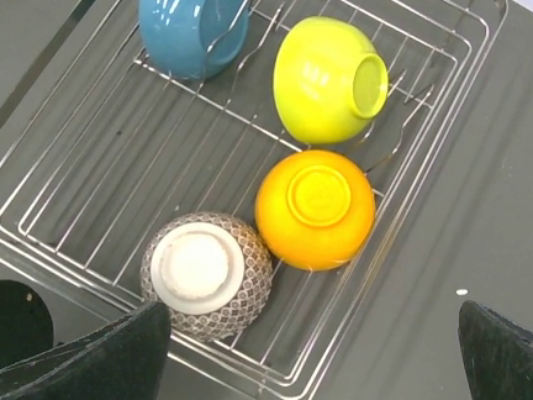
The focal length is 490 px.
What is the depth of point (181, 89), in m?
0.490
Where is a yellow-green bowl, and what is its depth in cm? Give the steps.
Location: (320, 77)
Edge pixels: (330, 17), (330, 143)
Apparent span = 143 − 17 = 126 px
Physical span ≈ 10.5 cm
Depth = focal length × physical span / apparent span = 490 × 10.5 / 126 = 40.8 cm
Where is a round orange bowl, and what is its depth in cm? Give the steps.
Location: (316, 209)
Edge pixels: (315, 150), (315, 269)
Apparent span = 269 − 150 = 119 px
Physical span ≈ 10.5 cm
Depth = focal length × physical span / apparent span = 490 × 10.5 / 119 = 43.2 cm
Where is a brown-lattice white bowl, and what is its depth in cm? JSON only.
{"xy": [206, 274], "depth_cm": 37.6}
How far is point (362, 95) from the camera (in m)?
0.404
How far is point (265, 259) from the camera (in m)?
0.426
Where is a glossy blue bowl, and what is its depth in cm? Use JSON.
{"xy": [190, 9], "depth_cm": 39.8}
